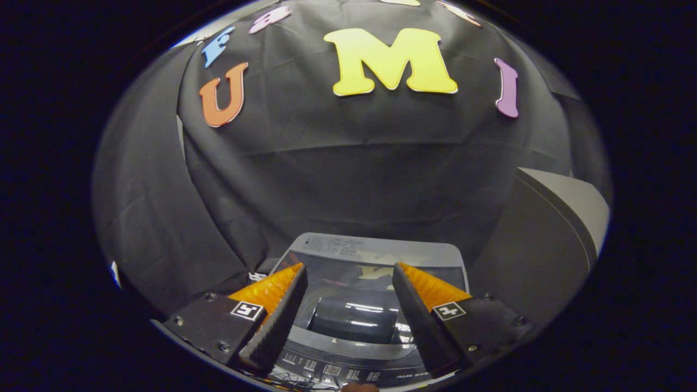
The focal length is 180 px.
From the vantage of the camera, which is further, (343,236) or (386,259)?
(343,236)

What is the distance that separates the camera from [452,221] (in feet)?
2.04

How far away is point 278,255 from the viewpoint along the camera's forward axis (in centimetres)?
95.1

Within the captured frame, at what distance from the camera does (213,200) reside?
714 millimetres

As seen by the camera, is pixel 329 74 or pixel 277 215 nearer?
pixel 329 74

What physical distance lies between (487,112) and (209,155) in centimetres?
116.3

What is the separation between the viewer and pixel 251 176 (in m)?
0.65

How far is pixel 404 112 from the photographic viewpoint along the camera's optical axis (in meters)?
0.43

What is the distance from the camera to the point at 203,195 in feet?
2.19

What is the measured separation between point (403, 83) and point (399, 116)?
0.405 ft

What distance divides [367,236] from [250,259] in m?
0.79

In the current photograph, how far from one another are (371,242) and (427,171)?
0.35 meters

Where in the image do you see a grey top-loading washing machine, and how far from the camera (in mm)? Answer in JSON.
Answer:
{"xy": [375, 251], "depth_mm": 312}

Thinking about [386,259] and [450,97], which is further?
[450,97]

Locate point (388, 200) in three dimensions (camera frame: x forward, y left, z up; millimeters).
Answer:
(613, -124, -8)

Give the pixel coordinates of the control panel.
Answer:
[338,373]

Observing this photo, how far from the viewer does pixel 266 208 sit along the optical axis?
0.74 meters

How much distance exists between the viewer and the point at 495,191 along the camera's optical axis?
0.52m

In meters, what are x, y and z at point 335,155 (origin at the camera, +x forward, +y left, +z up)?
(0.549, 0.059, 0.158)
